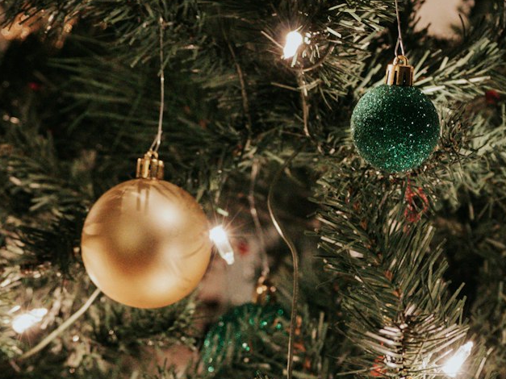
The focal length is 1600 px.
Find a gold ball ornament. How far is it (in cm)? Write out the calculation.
Pixel: (145, 239)
Edges: (143, 307), (150, 152)
Apparent span = √((150 - 143)² + (307 - 152)²) = 155 px
Actual span ≈ 7.1 cm
Distance = focal length · actual span / apparent span = 1600 · 7.1 / 155 = 73.3 cm
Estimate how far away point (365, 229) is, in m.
0.680
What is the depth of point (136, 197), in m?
0.732
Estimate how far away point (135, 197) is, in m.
0.732
